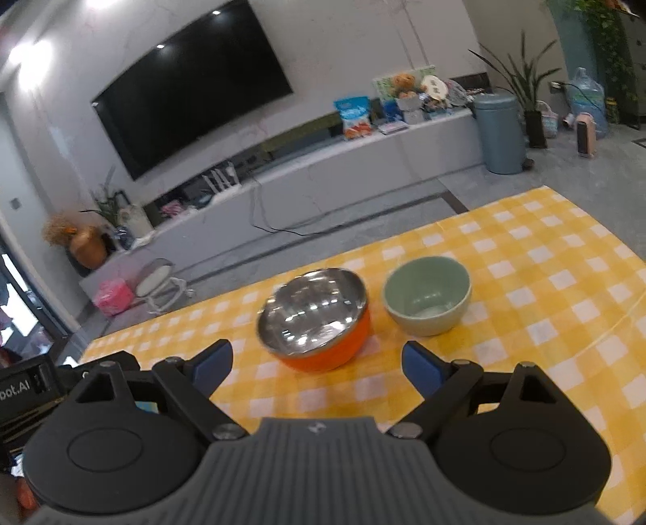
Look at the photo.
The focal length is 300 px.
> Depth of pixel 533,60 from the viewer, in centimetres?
104.5
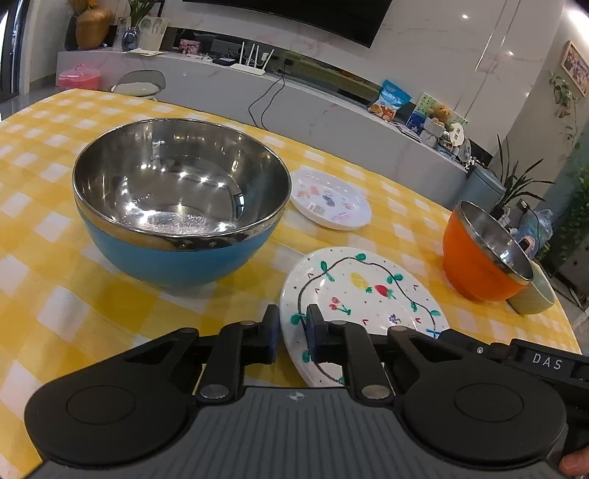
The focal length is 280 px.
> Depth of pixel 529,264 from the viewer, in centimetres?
23.2
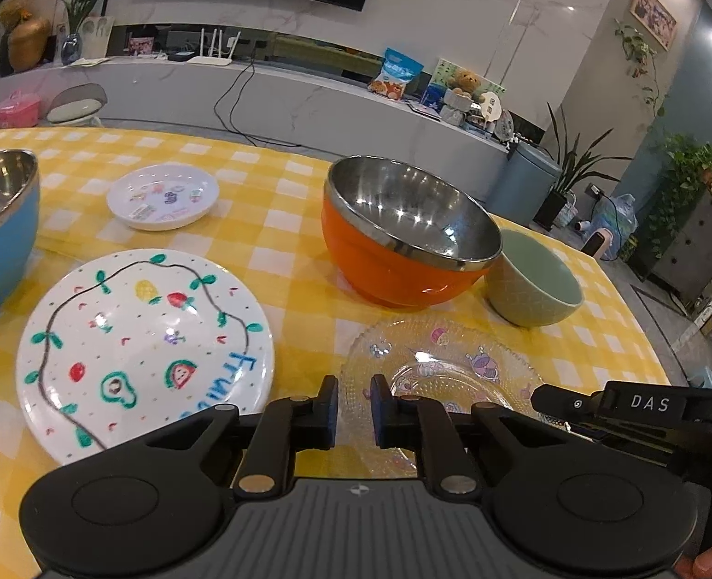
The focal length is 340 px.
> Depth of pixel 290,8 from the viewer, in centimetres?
114.2
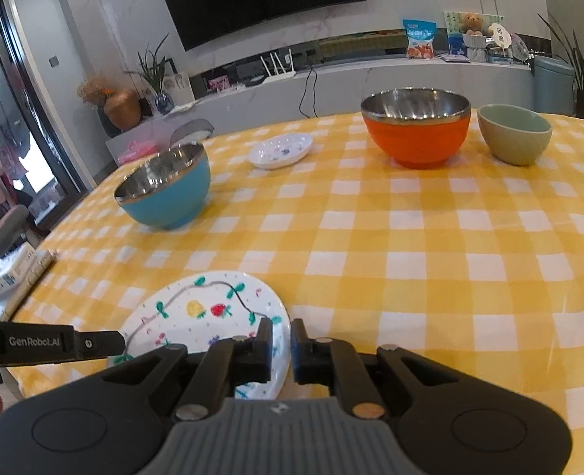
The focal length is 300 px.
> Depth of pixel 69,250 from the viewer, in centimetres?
39.5
